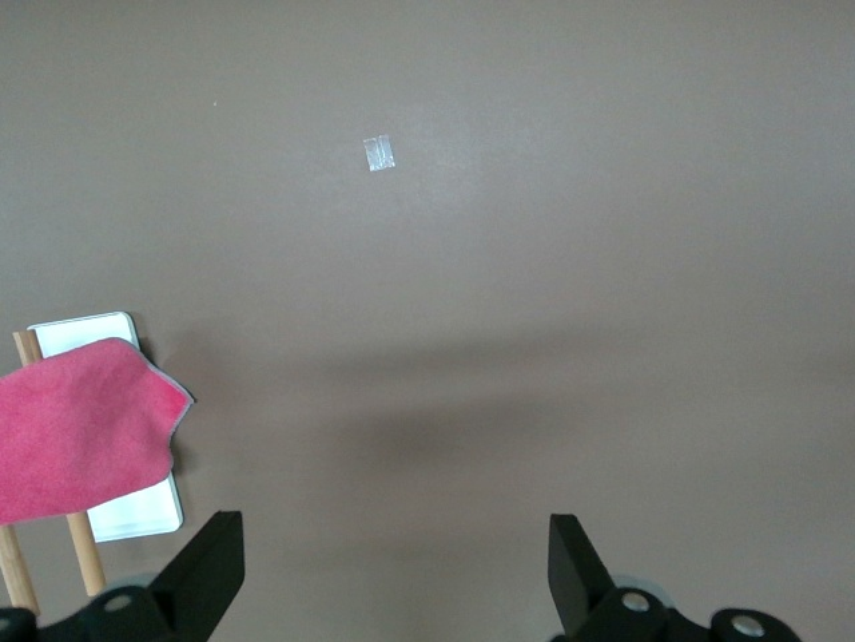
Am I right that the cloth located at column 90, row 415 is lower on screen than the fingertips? No.
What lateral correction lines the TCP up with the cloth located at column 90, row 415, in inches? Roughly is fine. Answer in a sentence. The side-to-side move that centers the gripper on the cloth located at column 90, row 415 is 12 inches to the left.
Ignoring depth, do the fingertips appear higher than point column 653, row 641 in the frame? Yes.
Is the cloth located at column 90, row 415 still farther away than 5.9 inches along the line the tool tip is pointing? yes
